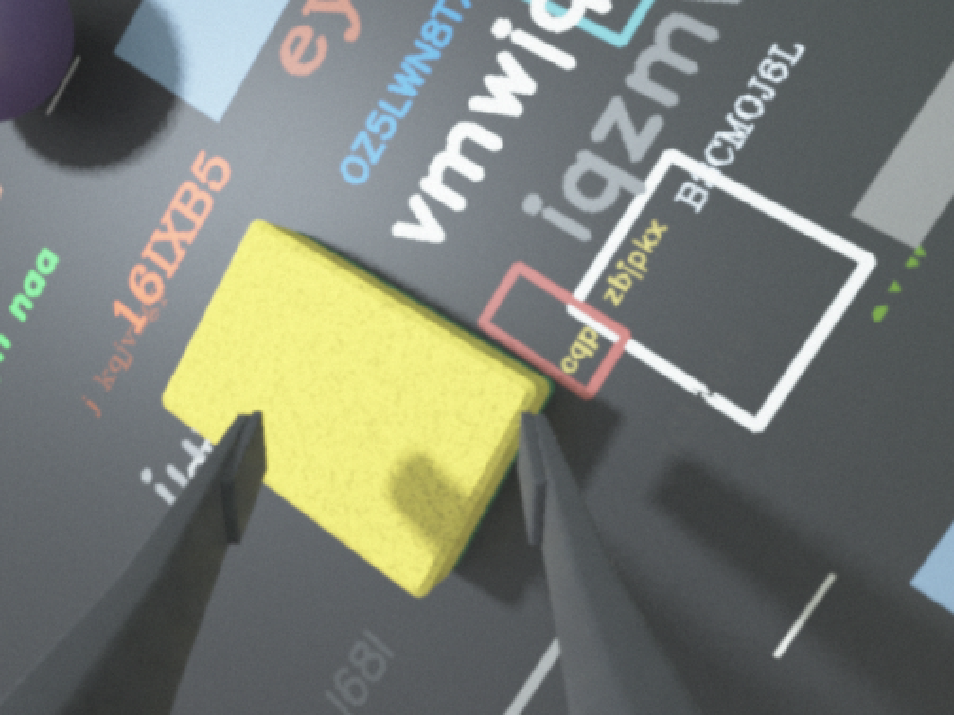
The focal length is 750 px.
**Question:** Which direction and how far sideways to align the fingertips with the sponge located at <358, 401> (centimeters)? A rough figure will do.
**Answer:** Left by 1 cm.

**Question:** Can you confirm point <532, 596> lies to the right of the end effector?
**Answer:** Yes.

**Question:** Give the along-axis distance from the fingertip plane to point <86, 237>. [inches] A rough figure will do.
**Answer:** 4 in.

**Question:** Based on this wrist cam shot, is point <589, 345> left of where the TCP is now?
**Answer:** No.

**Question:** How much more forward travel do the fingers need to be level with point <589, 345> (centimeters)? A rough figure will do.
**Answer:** 4 cm.

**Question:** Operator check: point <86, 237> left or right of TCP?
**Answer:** Left.

